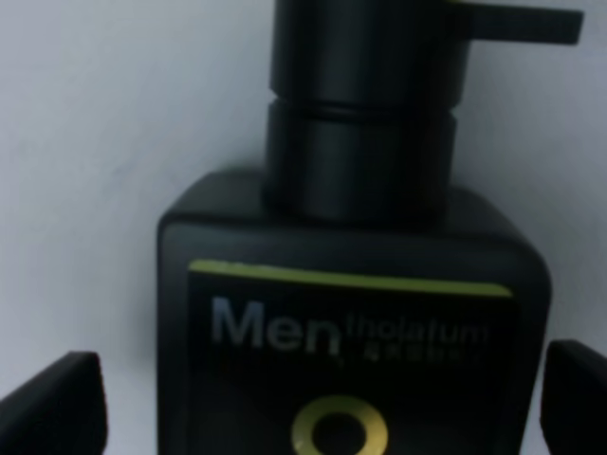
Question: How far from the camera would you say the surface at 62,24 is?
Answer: 4.9 inches

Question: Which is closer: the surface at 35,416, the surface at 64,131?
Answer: The surface at 35,416

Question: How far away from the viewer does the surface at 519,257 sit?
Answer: 3.9 inches

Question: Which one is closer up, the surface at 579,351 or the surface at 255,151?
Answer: The surface at 579,351

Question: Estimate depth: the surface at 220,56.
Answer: 5.0 inches

